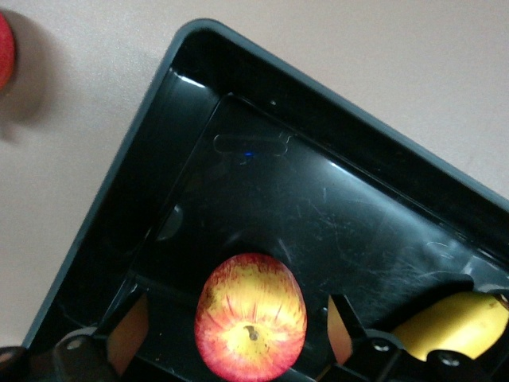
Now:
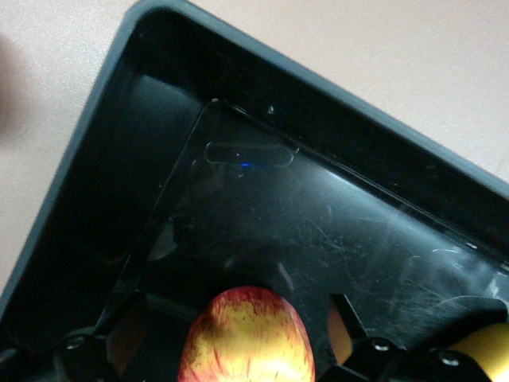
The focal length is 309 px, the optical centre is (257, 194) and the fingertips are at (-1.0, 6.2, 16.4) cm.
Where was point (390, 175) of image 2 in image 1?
[375, 162]
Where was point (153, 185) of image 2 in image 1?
[172, 173]
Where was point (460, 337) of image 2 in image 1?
[432, 302]
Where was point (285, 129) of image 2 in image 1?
[288, 120]
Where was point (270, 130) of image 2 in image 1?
[273, 122]
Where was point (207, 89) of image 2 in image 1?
[223, 85]
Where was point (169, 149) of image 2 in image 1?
[186, 138]
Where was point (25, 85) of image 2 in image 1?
[67, 76]
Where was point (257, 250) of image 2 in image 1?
[261, 224]
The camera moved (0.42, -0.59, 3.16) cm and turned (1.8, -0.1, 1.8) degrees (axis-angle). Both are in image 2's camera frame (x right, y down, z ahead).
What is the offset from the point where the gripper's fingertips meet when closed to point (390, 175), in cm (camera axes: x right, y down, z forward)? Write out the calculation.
Match in image 1: (375, 162)
Lens distortion: small
Corrected for the turn = (375, 162) rotated by (-1.8, 0.1, -1.8) degrees = (374, 168)
Parallax in x = 374 - 390 = -16 px
Pixels from centre = 374 - 257 = 117 px
Depth = (focal length · move right - pixels from centre · move ahead) / parallax = (309 · 0.42 - 117 · 3.16) / (-16) = (129.78 - 369.72) / (-16) = -239.94 / (-16) = 15.0 cm
Right of the camera = (x - centre x) · depth / focal length = (390 - 257) · 15.0 / 309 = 6.5 cm
Down from the camera = (y - centre y) · depth / focal length = (175 - 194) · 15.0 / 309 = -0.9 cm
From the fingertips = (right, down, depth) - fingertips = (6.5, -0.9, 15.0) - (-1.0, 6.2, 16.4) = (7.5, -7.1, -1.4) cm
If I closed now, would that point be between the fingertips? no
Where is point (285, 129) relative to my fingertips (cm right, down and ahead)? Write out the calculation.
Match in image 1: (288, 120)
Lens distortion: small
Corrected for the turn = (288, 120) rotated by (-1.8, 0.1, -1.8) degrees = (286, 129)
Parallax in x = 286 - 285 = 1 px, too small to triangulate
Estimated depth ≈ 17.1 cm
Right of the camera = (x - centre x) · depth / focal length = (285 - 257) · 17.1 / 309 = 1.5 cm
Down from the camera = (y - centre y) · depth / focal length = (129 - 194) · 17.1 / 309 = -3.6 cm
From the fingertips = (right, down, depth) - fingertips = (1.5, -3.6, 17.1) - (-1.0, 6.2, 16.4) = (2.5, -9.8, 0.7) cm
If I closed now, would that point be between the fingertips? no
